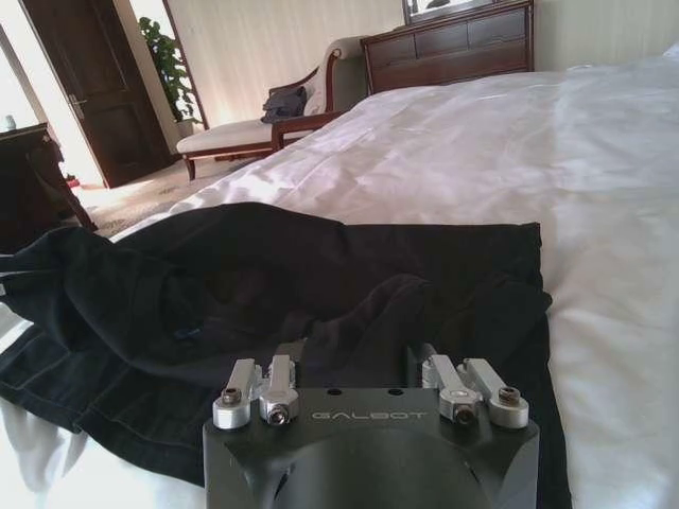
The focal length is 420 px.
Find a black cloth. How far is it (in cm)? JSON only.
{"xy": [144, 318], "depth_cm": 35.6}
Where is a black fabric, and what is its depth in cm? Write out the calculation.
Position in the image: (286, 103)
Opposite edges: (264, 109), (306, 99)
Span in the image = √((306 - 264)² + (109 - 99)²) = 43 px
Physical span ≈ 38.7 cm
Depth = focal length × physical span / span in the image = 420 × 38.7 / 43 = 378.0 cm
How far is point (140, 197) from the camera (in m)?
3.812
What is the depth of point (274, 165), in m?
0.921
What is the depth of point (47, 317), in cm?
34.9
